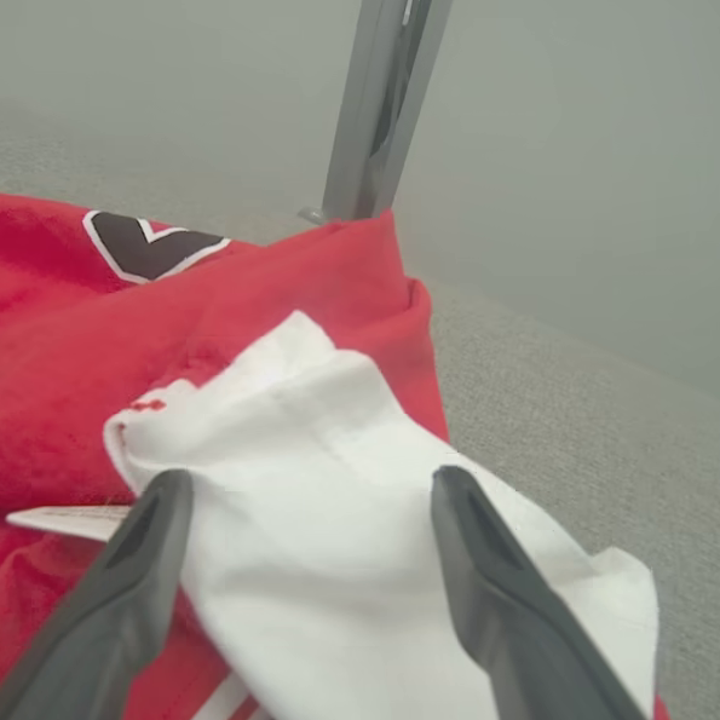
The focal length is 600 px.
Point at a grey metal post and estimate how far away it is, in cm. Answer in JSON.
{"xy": [364, 177], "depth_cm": 60.9}
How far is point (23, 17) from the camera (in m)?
0.666
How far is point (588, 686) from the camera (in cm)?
6.5
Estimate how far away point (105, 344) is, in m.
0.143
